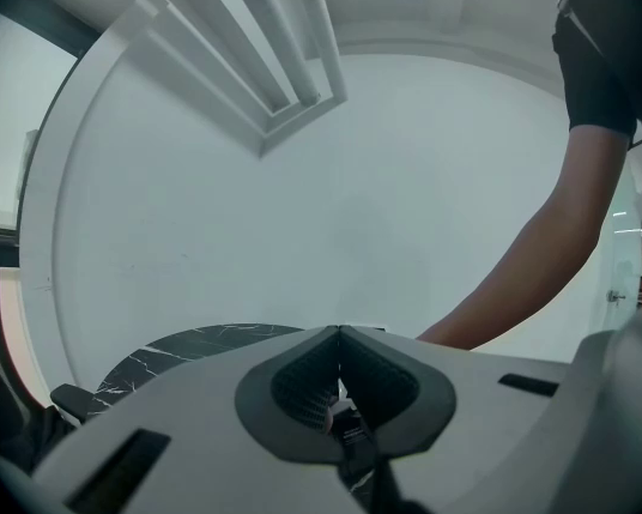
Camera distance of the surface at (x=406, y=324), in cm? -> 82.1 centimetres
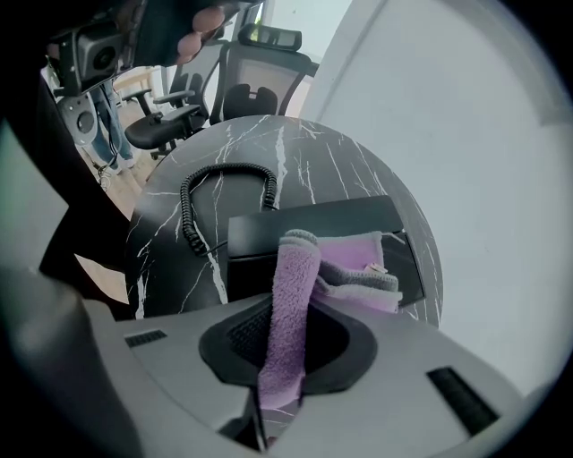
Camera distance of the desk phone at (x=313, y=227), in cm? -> 13.2 centimetres
